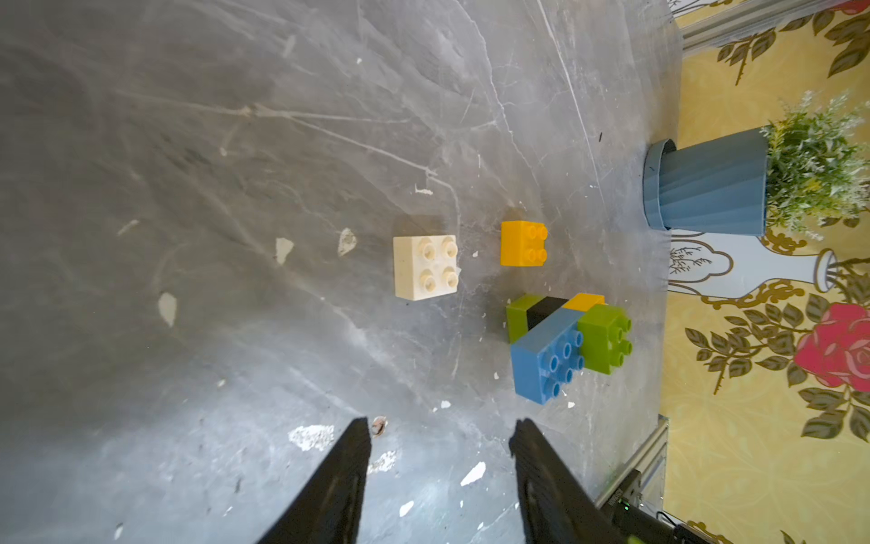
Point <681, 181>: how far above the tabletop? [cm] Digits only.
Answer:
4.5
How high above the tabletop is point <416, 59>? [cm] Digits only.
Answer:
0.0
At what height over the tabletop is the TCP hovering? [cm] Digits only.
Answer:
7.6
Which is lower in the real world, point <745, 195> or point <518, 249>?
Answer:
point <518, 249>
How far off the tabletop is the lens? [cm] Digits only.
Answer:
14.5
